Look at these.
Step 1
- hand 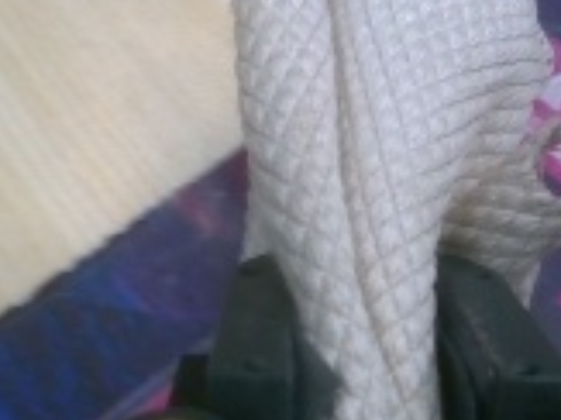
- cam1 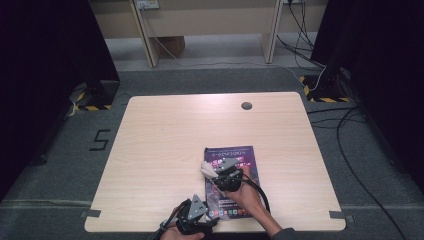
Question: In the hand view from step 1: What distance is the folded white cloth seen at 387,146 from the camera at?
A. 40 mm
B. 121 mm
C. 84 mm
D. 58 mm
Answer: C

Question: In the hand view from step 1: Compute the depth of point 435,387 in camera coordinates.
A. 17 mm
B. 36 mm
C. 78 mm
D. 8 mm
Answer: C

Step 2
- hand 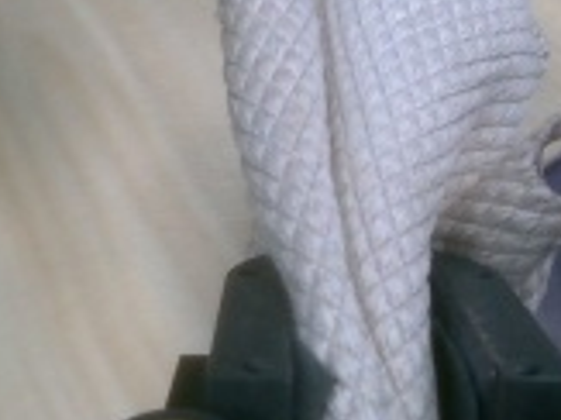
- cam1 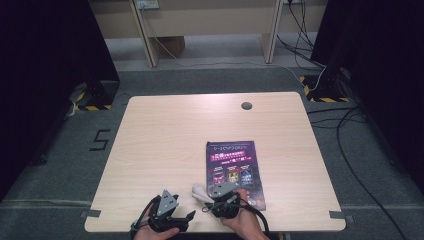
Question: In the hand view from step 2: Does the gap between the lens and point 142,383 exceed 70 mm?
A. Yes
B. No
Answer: A

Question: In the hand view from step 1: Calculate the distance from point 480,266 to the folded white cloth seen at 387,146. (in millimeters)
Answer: 21 mm

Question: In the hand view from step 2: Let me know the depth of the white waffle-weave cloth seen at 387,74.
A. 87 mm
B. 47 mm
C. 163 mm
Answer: A

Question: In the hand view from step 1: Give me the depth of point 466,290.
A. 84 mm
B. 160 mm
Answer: A

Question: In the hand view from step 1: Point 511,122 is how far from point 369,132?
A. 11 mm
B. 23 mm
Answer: B

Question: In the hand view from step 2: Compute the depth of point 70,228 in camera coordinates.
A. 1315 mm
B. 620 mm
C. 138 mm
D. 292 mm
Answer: C

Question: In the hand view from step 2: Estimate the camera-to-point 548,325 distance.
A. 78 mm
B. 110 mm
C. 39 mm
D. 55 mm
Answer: B

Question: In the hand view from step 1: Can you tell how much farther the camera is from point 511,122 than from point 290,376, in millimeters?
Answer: 27 mm

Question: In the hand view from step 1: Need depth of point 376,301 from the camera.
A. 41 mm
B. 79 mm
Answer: B

